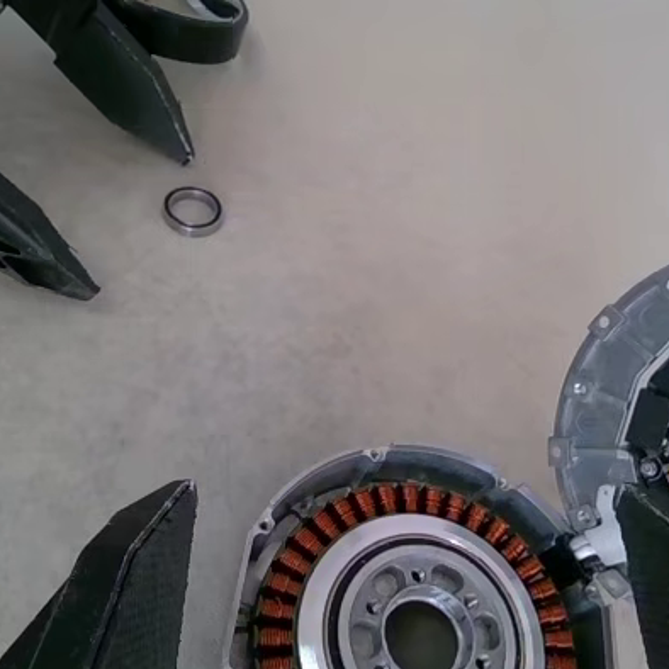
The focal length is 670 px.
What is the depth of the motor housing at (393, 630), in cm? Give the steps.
True span ≈ 8.2 cm
Edge pixels: (231, 630), (608, 630)
Span in pixels = 608 - 231 = 377 px
Depth = focal length · true span / span in pixels = 670 · 8.2 / 377 = 14.6 cm
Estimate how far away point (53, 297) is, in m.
0.187
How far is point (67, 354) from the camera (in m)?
0.179
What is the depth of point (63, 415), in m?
0.170
